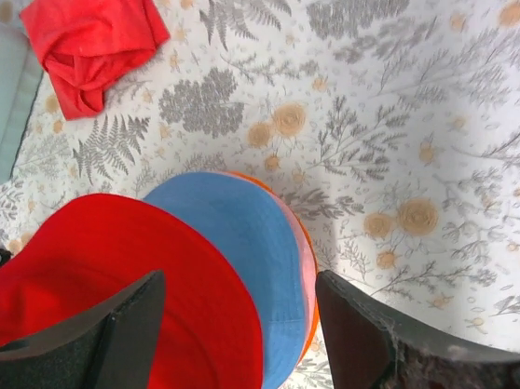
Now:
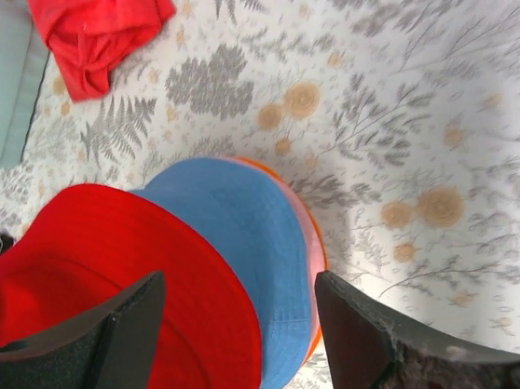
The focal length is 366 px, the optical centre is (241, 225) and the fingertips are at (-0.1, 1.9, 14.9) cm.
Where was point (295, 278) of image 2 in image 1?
[290, 282]
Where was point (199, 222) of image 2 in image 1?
[202, 230]
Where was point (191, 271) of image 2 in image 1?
[197, 274]
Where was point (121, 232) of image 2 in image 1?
[132, 238]
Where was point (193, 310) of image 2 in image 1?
[200, 310]
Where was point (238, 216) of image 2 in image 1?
[236, 225]
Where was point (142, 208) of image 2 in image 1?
[151, 215]
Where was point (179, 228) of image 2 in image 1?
[185, 235]
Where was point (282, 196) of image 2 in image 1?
[276, 207]
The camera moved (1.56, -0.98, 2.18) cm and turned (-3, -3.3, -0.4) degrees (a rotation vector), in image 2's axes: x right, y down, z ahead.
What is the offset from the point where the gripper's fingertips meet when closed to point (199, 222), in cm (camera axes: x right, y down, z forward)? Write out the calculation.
Match in image 1: (202, 230)
Lens distortion: small
Without the rotation = (202, 230) rotated by (3, 3.3, 0.4) degrees = (223, 211)
Disparity in x = 223 - 199 = 24 px
Pixels from centre = 223 - 241 = -18 px
Depth = (focal length × move right - pixels from centre × move ahead) / disparity = (366 × 1.56 - (-18) × 2.18) / 24 = (570.96 - (-39.24)) / 24 = 610.2 / 24 = 25.4 cm
Right of the camera = (x - centre x) × depth / focal length = (199 - 241) × 25.4 / 366 = -2.9 cm
Down from the camera = (y - centre y) × depth / focal length = (222 - 225) × 25.4 / 366 = -0.2 cm
From the fingertips = (right, down, depth) - fingertips = (-2.9, -0.2, 25.4) - (-0.1, 1.9, 14.9) = (-2.8, -2.1, 10.5) cm
Between the fingers? no
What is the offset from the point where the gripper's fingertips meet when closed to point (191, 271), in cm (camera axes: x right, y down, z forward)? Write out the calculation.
Match in image 1: (197, 274)
Lens distortion: small
Without the rotation = (197, 274) rotated by (3, 3.3, 0.4) degrees = (218, 254)
Disparity in x = 218 - 191 = 27 px
Pixels from centre = 218 - 241 = -23 px
Depth = (focal length × move right - pixels from centre × move ahead) / disparity = (366 × 1.56 - (-23) × 2.18) / 27 = (570.96 - (-50.14)) / 27 = 621.1 / 27 = 23.0 cm
Right of the camera = (x - centre x) × depth / focal length = (191 - 241) × 23.0 / 366 = -3.1 cm
Down from the camera = (y - centre y) × depth / focal length = (271 - 225) × 23.0 / 366 = 2.9 cm
From the fingertips = (right, down, depth) - fingertips = (-3.1, 2.9, 23.0) - (-0.1, 1.9, 14.9) = (-3.0, 1.0, 8.1) cm
Between the fingers? no
